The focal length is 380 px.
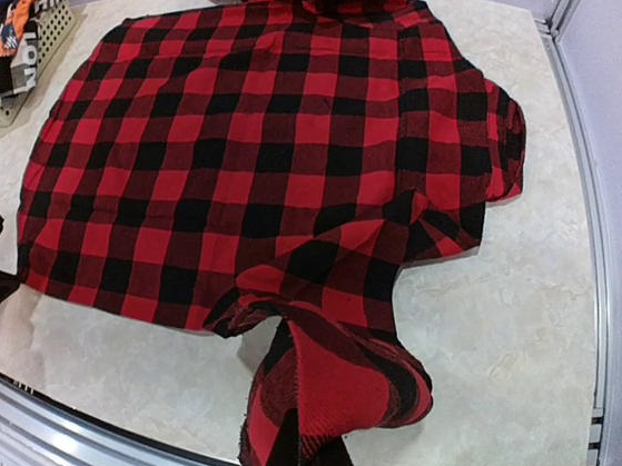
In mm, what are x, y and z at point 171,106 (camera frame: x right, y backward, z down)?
(-183, -459, -167)

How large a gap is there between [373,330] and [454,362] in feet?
0.29

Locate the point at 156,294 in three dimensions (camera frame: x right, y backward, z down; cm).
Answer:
(-16.1, -37.1, 6.4)

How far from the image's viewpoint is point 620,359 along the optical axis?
30.9 centimetres

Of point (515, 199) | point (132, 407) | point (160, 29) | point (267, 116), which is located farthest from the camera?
point (160, 29)

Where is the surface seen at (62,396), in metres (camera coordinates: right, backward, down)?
(-0.276, -0.334, 0.184)

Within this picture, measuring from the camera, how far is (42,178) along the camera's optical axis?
43.6 centimetres

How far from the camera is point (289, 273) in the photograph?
13.85 inches

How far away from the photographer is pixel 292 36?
491 mm

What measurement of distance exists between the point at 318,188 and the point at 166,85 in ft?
0.90

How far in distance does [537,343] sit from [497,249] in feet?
0.35

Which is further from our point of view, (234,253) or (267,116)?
(267,116)

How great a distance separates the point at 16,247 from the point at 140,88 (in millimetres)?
286

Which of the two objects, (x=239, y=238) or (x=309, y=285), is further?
(x=239, y=238)

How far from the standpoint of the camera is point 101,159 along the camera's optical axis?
43.8cm

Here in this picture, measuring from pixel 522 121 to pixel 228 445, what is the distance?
483mm

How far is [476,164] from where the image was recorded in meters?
0.39

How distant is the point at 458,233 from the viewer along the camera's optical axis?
366mm

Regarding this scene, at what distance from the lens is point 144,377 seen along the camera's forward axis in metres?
0.34

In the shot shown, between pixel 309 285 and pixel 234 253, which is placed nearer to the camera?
pixel 309 285

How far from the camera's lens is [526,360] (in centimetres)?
32.5

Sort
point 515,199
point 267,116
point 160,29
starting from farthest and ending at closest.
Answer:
point 160,29
point 267,116
point 515,199

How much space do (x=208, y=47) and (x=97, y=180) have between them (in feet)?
0.83
